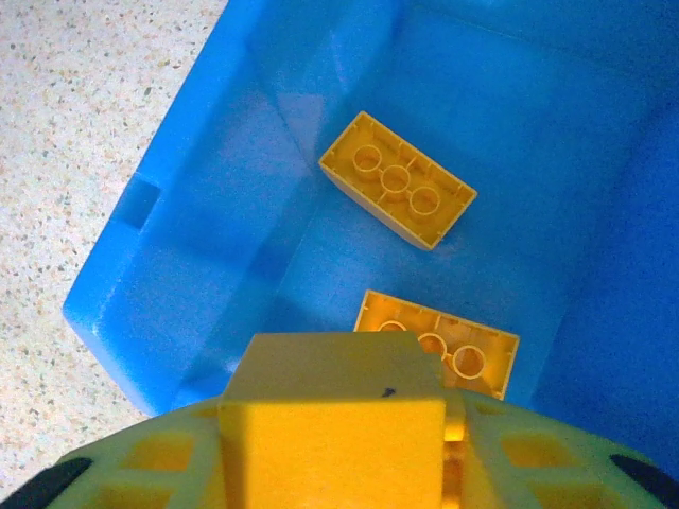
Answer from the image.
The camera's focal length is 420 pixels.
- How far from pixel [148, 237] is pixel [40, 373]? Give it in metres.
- 0.170 metres
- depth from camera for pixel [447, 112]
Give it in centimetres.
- 20.1 centimetres
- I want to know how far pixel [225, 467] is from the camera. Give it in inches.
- 2.7 inches
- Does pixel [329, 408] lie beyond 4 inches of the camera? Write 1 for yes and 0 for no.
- 0
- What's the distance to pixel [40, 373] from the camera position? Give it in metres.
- 0.215 metres
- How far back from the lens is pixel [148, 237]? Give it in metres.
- 0.103 metres
